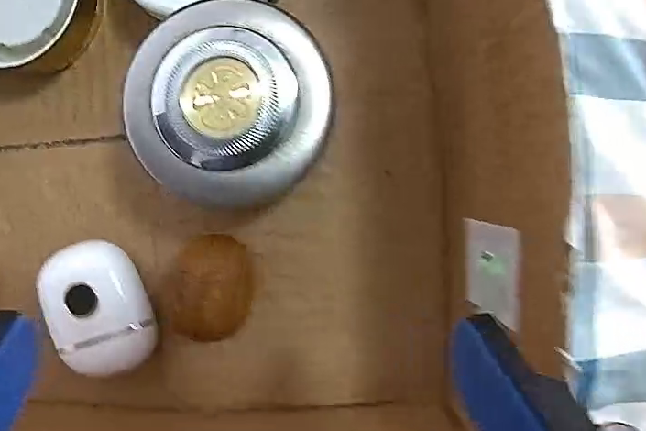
**gripper aperture needed for the brown nut, in cm?**
3.5 cm

**how far is it the brown nut at (x=212, y=286) to the gold emblem at (x=226, y=101)
I need it in cm.**
7.2 cm

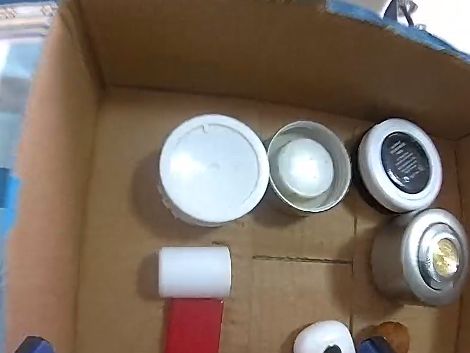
**how far is it the red block at (x=191, y=347) to the white cylinder at (x=194, y=264)
I need it in cm.**
5.6 cm

